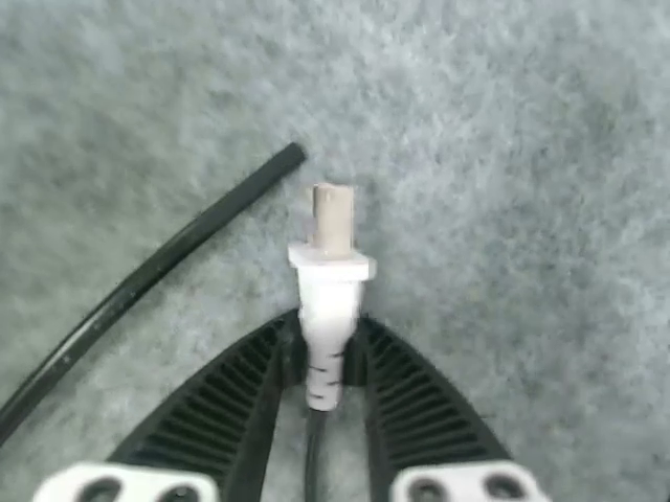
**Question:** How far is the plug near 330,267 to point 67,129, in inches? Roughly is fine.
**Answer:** They're about 3 inches apart.

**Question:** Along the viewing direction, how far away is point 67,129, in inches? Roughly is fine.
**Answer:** I'd estimate 4 inches.

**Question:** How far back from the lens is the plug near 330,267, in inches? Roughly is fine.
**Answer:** Close to 4 inches.

